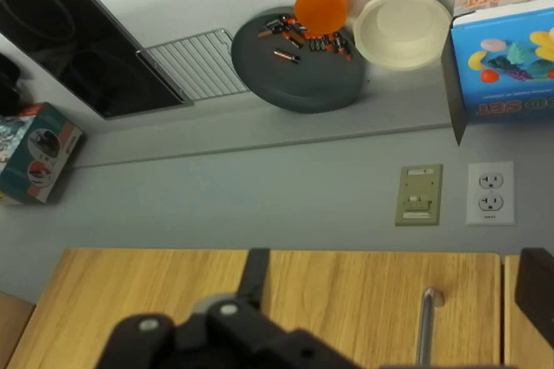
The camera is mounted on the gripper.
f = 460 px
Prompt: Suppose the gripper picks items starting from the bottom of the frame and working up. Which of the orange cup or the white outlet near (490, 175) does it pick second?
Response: the orange cup

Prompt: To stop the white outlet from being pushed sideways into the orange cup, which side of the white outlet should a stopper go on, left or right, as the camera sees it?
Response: left

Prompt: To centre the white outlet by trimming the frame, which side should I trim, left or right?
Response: left

